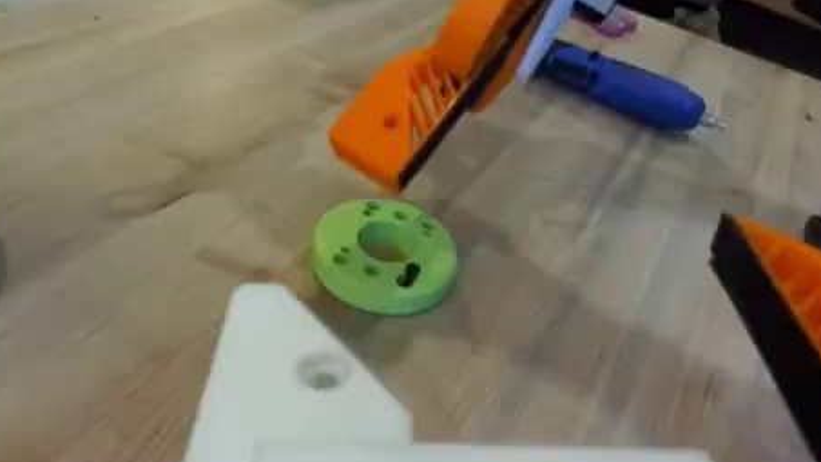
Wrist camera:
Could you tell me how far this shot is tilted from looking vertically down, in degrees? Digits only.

52

